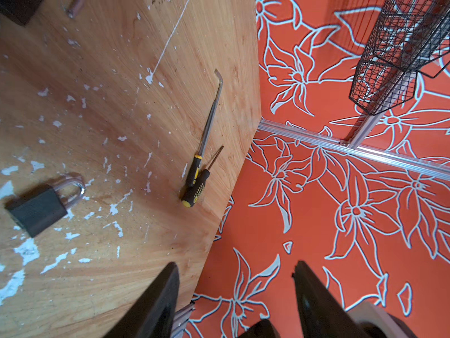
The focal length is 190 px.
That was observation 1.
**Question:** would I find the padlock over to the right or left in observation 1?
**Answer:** left

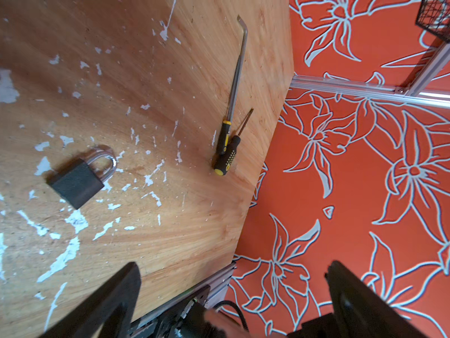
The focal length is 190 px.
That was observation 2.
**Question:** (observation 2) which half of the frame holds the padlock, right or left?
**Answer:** left

